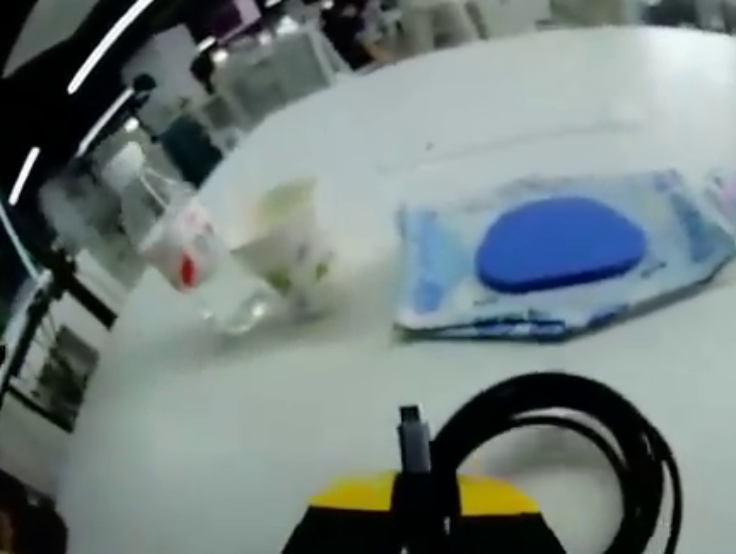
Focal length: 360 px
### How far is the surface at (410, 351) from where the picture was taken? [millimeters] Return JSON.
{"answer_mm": 210}

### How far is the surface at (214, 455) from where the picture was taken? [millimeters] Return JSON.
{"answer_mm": 220}

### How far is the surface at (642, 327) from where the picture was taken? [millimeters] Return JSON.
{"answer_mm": 151}

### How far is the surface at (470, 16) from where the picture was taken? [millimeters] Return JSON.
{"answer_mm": 2083}

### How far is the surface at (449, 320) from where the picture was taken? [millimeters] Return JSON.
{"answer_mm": 202}

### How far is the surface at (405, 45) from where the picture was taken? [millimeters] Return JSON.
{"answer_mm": 2191}

